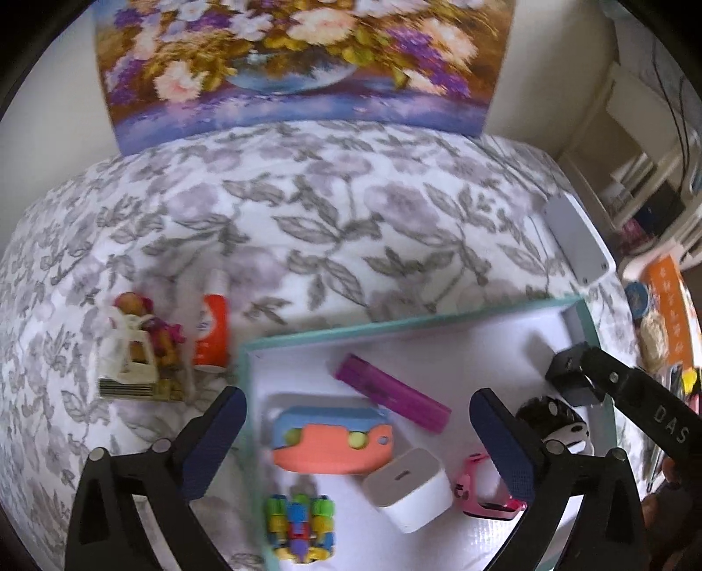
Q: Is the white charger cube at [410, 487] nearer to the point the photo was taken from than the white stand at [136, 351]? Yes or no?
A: Yes
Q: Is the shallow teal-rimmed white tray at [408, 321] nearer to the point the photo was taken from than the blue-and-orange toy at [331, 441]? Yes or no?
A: No
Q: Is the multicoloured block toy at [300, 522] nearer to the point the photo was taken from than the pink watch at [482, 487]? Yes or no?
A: Yes
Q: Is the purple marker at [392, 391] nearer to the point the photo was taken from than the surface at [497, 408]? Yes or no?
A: No
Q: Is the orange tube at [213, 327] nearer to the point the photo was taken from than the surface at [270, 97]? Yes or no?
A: Yes
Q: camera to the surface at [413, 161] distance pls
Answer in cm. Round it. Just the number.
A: 27
